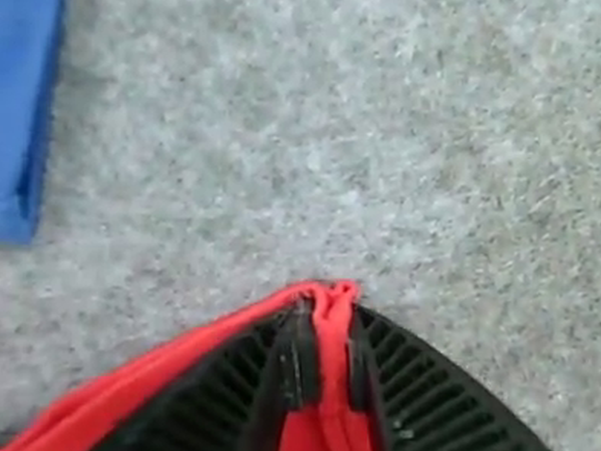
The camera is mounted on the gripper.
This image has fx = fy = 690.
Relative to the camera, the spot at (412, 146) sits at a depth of 119 mm.
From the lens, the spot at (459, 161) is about 121 mm away.
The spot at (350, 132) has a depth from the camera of 117 mm.
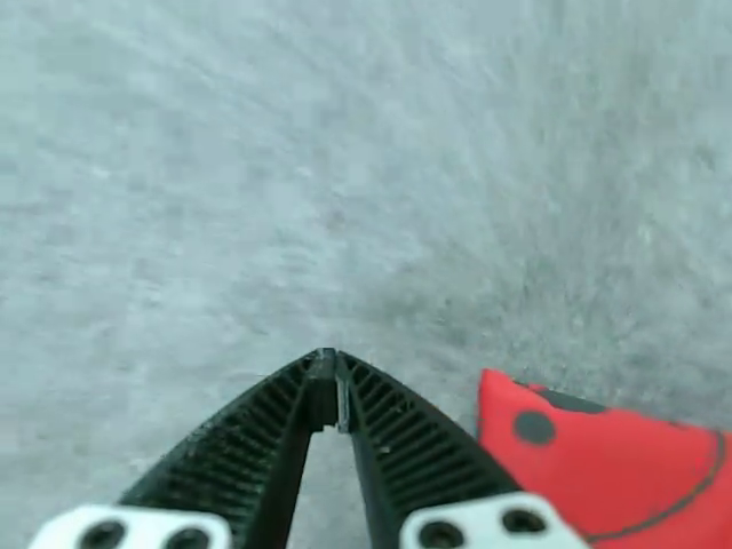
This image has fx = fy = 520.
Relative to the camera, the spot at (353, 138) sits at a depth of 155 mm.
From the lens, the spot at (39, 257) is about 148 mm away.
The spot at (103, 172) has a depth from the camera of 149 mm.
